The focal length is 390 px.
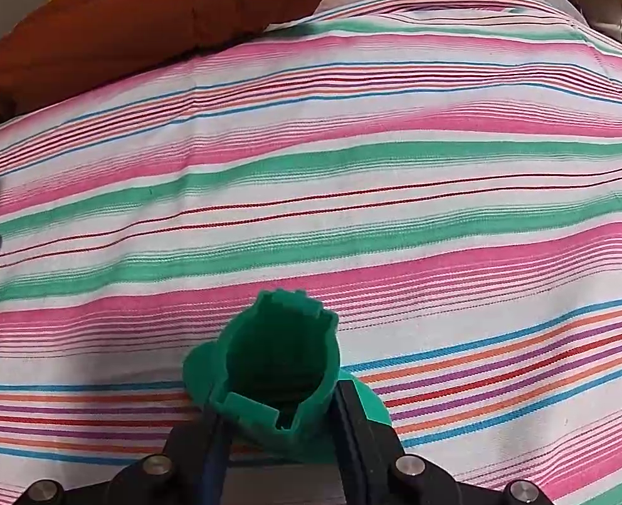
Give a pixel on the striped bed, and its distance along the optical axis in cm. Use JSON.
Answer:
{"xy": [472, 203], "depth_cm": 16.5}

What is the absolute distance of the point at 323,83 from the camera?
0.688 feet

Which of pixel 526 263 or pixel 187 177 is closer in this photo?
pixel 526 263

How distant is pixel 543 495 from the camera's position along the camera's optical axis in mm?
60

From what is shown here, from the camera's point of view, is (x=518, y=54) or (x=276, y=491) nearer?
(x=276, y=491)

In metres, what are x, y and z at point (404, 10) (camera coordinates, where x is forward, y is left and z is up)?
(0.266, -0.079, 0.200)

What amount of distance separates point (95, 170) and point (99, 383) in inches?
4.81

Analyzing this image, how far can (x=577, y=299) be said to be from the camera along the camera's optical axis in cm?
13.7

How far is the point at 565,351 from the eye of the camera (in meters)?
0.126

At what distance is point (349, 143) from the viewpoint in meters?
0.184

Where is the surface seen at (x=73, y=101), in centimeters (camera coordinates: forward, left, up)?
(23.0, 17.2, 11.7)

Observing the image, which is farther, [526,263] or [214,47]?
[214,47]

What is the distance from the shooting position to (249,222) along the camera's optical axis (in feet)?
0.542

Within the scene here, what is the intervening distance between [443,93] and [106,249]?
0.657ft

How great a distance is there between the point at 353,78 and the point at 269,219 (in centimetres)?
11.1

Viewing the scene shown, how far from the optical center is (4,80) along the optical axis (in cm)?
21.0

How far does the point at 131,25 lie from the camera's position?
20.2 cm

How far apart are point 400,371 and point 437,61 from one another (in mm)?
198
